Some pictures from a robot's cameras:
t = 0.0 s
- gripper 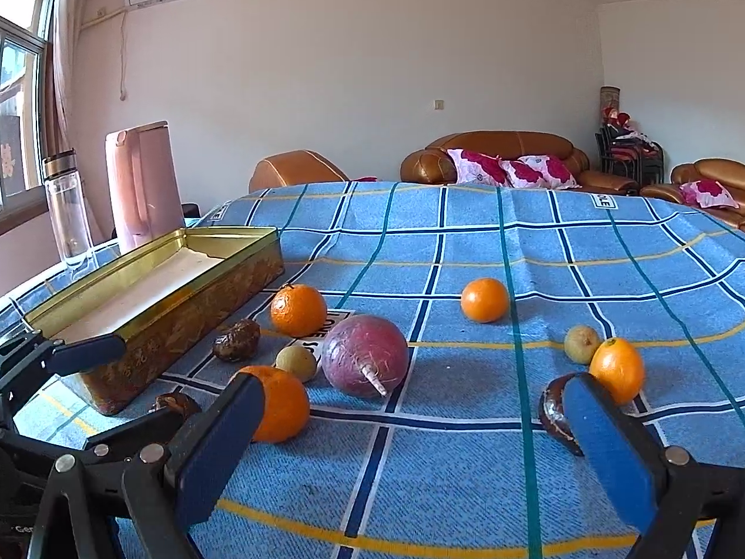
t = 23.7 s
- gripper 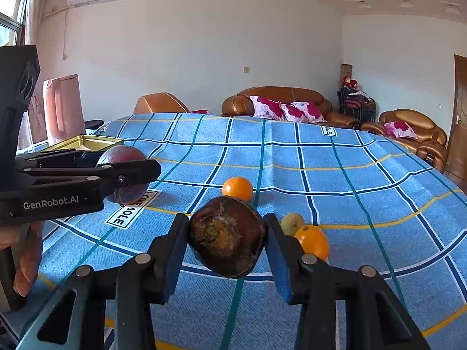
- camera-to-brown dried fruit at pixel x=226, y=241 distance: 0.095 m
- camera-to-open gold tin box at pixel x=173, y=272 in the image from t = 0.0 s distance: 0.407 m
